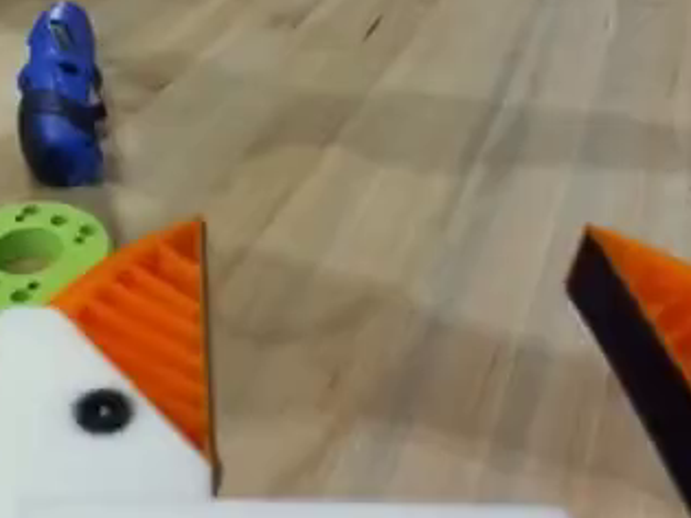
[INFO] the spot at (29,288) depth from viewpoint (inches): 14.7
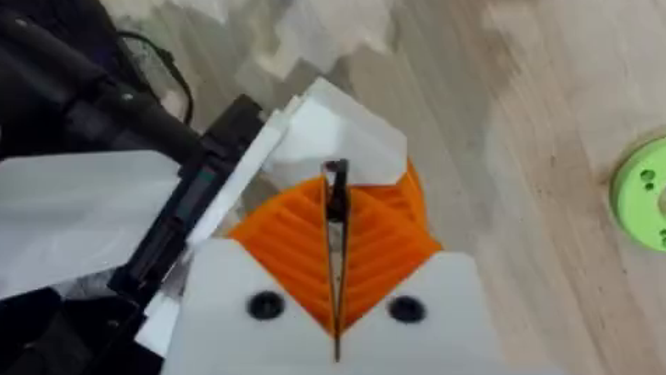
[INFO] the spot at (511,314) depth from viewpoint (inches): 17.7
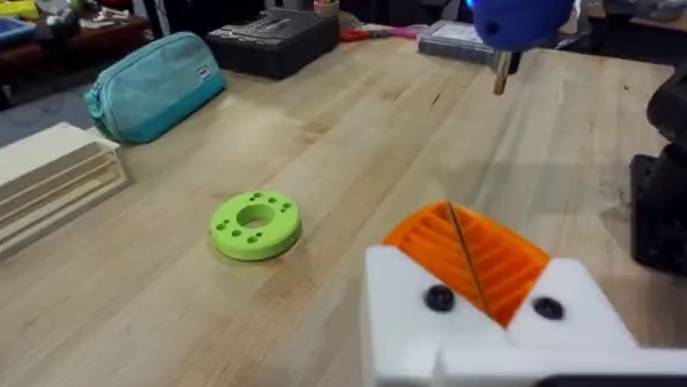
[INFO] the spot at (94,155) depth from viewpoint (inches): 18.5
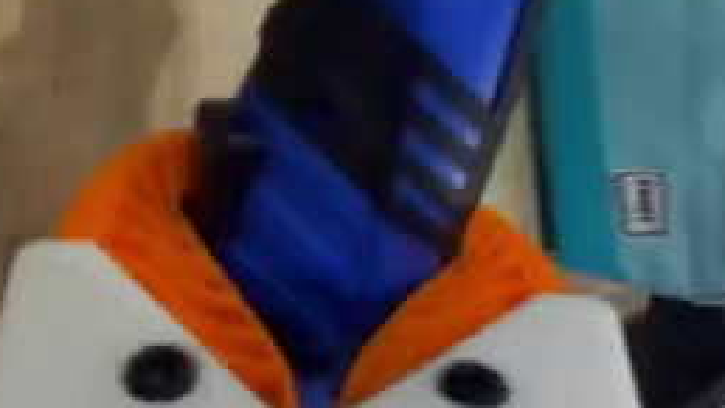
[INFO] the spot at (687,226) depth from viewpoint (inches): 16.4
